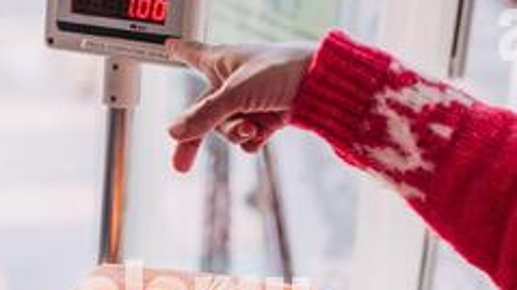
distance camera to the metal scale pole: 1.47 m
